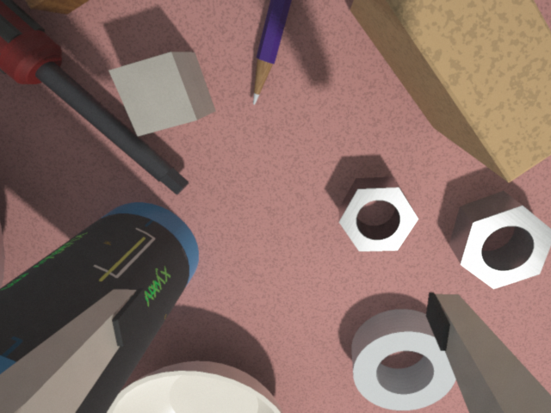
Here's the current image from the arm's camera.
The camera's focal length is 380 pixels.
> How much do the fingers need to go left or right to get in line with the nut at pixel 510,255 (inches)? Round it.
The side-to-side move that centers the gripper on the nut at pixel 510,255 is 4 inches to the right.
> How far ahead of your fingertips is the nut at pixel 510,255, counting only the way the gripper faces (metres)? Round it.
Projected onto the approach axis, the distance from the fingertips to the nut at pixel 510,255 comes to 0.08 metres.
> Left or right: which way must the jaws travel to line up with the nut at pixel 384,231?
In the photo, the nut at pixel 384,231 is found to the right of the gripper.
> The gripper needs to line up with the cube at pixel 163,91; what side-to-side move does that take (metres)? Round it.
Lining my fingers up with the cube at pixel 163,91 takes a sideways move of 0.05 metres to the left.
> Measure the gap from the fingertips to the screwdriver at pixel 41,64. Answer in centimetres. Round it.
The screwdriver at pixel 41,64 sits 14 centimetres from the gripper's fingertips.
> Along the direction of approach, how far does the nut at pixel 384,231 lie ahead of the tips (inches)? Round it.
The forward distance from the fingertips along the approach axis to the nut at pixel 384,231 is 3 inches.
